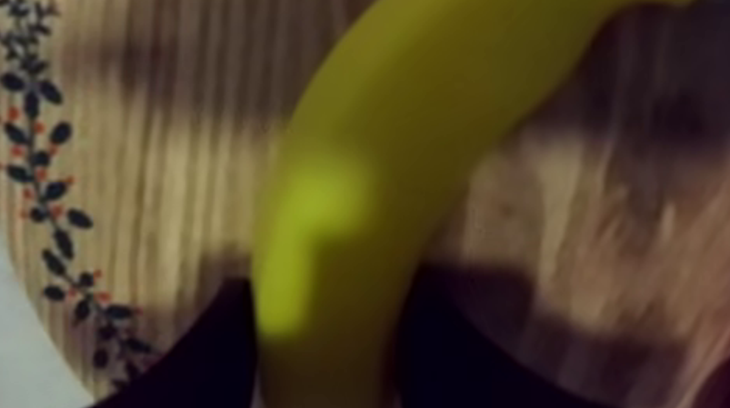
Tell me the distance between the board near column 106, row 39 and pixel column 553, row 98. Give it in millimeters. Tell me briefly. Around 107 mm, point to point.
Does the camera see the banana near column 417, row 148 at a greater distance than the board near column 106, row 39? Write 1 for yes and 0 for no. 0
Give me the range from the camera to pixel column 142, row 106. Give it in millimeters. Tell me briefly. Maybe 139 mm.
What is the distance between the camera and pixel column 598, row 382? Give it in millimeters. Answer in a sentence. Its depth is about 154 mm.
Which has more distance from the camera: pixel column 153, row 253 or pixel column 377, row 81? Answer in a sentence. I'd go with pixel column 153, row 253.
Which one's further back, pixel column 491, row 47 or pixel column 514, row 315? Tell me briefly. Pixel column 514, row 315, I'd say.
